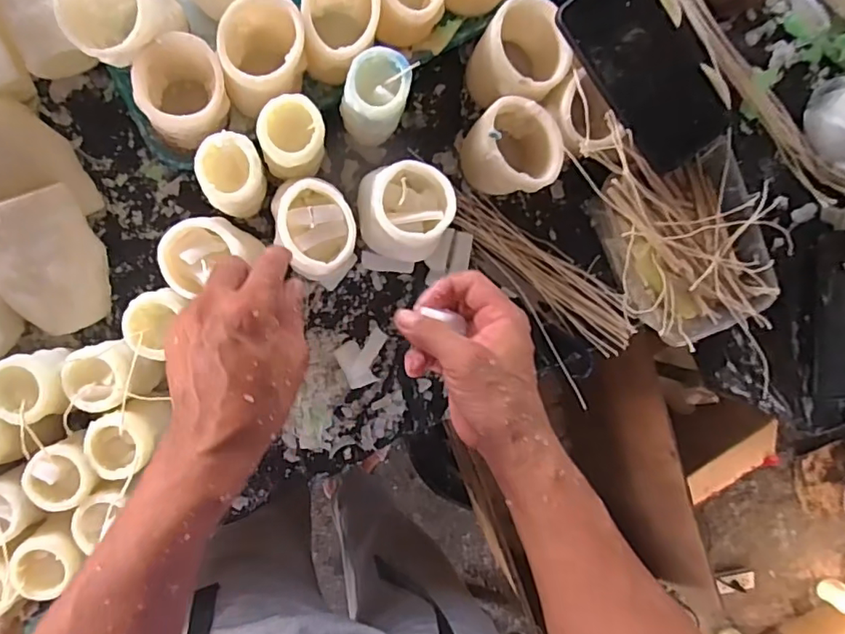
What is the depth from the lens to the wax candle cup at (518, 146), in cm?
48.1
